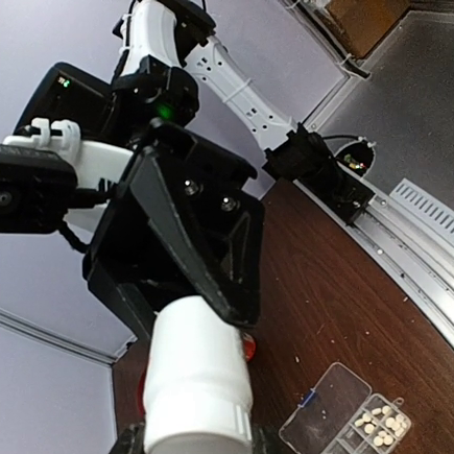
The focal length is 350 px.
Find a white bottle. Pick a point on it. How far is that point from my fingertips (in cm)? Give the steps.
Where the fingertips would meet: at (198, 443), depth ≈ 9.3 cm
White bottle: at (197, 397), depth ≈ 8.4 cm
Ahead = object depth − fingertip depth = 8.4 − 9.3 = -0.9 cm
Right of the fingertips ≈ 0.0 cm
Down from the fingertips ≈ -1.9 cm
Straight-line distance = √(ahead² + right² + down²) = √((-0.9)² + 0.0² + (-1.9)²) = 2.1 cm
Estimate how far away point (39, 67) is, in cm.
56.3
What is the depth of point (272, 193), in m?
0.733
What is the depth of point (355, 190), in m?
0.538
